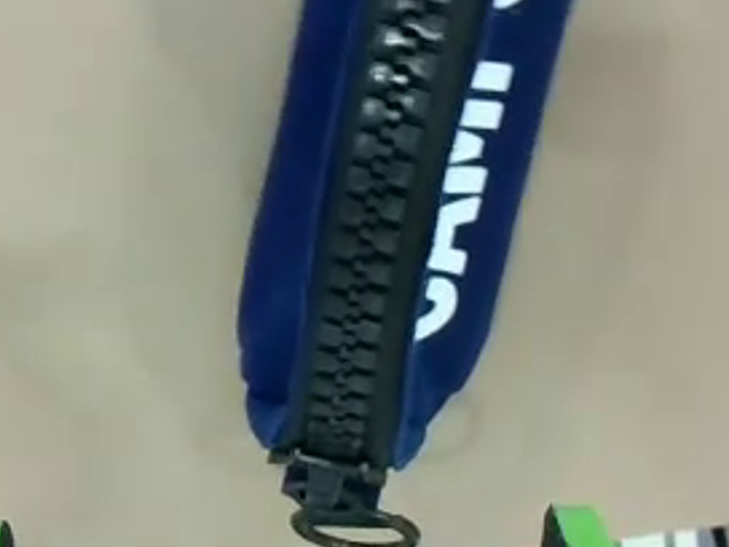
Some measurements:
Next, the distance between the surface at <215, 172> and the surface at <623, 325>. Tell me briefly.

Roughly 145 mm in a straight line.

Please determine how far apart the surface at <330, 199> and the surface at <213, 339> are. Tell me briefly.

About 144 mm apart.

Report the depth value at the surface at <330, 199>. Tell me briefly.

Maybe 218 mm.

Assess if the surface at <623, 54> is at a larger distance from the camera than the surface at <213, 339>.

No

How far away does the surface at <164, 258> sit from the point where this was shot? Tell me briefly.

That's 336 mm.

